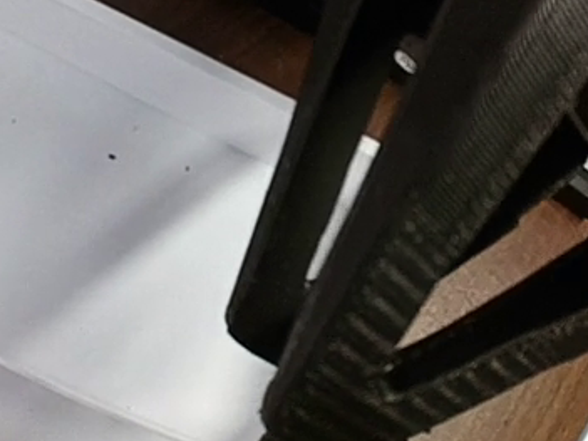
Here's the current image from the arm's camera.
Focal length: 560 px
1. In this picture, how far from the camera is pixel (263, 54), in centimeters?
Approximately 22.0 cm
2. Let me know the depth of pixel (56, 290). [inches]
Approximately 6.5 in
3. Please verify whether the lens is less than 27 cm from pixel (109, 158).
Yes
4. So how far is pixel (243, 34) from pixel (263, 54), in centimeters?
Approximately 1.2 cm
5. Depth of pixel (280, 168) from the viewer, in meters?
Approximately 0.096 m
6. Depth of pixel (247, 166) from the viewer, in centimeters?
Approximately 20.0 cm
